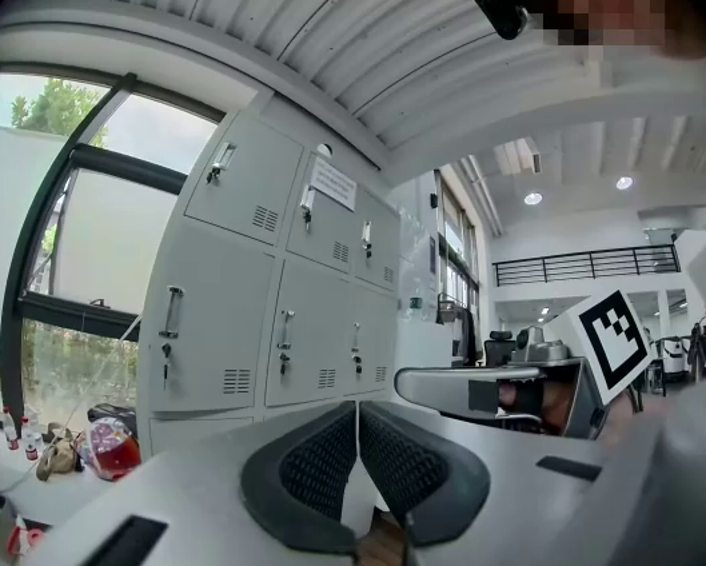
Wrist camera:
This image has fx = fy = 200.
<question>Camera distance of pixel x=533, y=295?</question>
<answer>469.4 cm</answer>
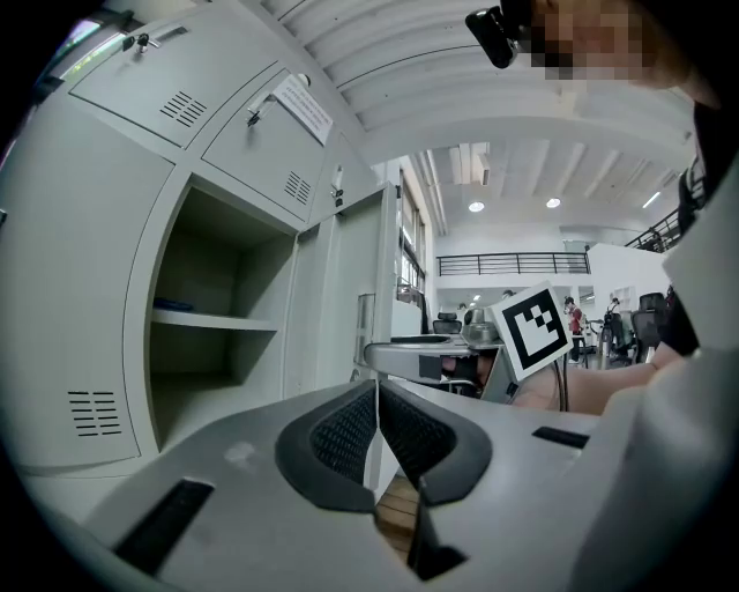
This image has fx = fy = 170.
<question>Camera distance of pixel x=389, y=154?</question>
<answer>133.0 cm</answer>
